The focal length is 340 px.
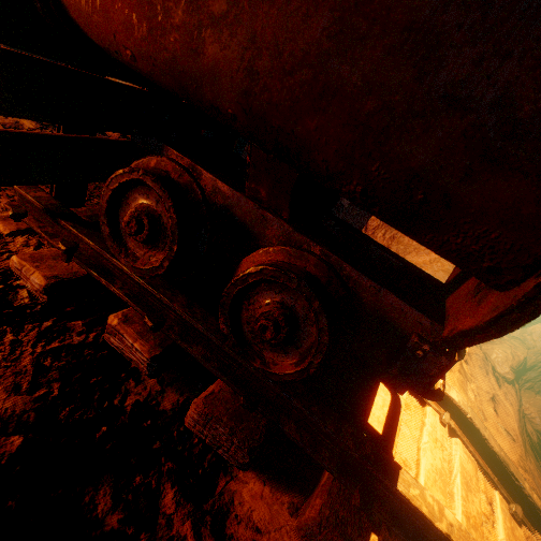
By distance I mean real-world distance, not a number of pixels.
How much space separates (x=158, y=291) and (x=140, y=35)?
71 cm

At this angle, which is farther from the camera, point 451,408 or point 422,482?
point 451,408

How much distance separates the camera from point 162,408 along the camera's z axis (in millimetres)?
1056

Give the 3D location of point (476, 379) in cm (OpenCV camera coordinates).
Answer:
(136, 73, 226)

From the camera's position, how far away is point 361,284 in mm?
1002

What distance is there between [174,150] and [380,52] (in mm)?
770

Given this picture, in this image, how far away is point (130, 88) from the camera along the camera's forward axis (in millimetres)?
1478

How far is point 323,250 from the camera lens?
3.38 ft

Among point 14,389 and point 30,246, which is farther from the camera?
point 30,246

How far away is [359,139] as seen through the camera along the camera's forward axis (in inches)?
26.8

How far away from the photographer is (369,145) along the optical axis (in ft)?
2.21

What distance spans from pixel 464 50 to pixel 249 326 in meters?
0.81

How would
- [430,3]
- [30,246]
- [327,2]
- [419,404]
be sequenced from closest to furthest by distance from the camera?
[430,3] → [327,2] → [30,246] → [419,404]

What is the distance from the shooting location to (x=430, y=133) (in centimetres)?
62

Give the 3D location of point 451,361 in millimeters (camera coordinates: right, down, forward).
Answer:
(480, 243, 911)

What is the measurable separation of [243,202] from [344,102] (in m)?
0.51

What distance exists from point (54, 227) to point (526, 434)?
326cm

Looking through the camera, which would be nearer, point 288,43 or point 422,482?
point 288,43

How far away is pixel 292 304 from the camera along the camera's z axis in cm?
98

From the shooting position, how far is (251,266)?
3.48 ft

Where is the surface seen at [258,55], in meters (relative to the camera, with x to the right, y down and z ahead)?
(-0.03, -0.44, 0.73)

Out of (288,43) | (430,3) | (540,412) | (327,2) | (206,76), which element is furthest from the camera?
(540,412)

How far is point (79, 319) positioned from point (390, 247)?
2.78 metres
